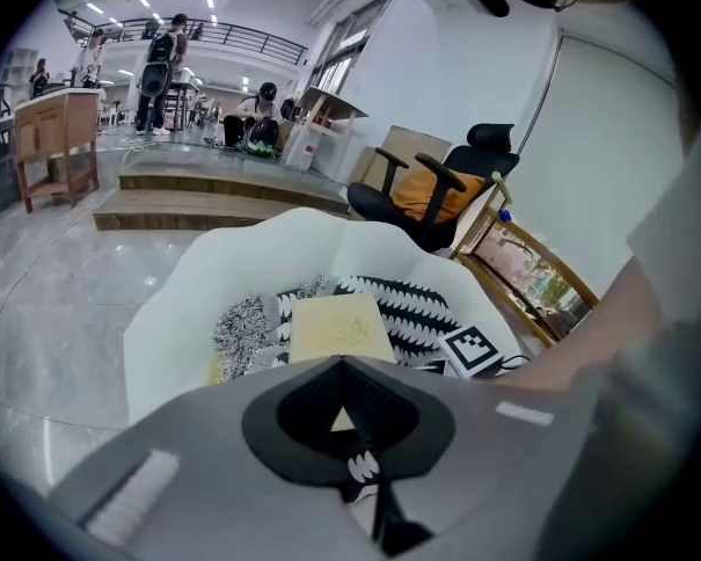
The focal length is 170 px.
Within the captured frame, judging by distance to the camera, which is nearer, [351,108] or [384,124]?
[351,108]

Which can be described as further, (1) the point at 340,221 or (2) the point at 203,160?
(2) the point at 203,160

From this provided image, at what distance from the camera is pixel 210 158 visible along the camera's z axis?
3.167ft

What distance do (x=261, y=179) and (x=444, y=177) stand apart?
1259mm

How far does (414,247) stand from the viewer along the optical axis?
514 millimetres

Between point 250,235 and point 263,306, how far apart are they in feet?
0.541

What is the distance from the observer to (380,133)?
1.346 metres

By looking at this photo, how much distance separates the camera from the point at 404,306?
0.402 meters

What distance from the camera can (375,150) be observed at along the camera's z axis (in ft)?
2.987

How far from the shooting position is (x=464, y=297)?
450mm

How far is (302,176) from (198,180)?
2.974ft

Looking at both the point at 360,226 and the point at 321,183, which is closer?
the point at 360,226

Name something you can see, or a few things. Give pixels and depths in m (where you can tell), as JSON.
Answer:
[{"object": "book", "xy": [338, 325]}, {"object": "wooden rack", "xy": [533, 275]}, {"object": "orange cushion", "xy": [457, 197], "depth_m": 0.638}]

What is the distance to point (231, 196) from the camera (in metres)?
0.951

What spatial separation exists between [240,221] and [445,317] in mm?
1041

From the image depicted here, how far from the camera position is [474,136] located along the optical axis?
28.23 inches

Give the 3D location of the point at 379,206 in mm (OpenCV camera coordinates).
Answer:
(122, -305, 683)

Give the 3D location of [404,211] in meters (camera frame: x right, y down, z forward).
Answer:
(0.278, -0.347, 0.825)
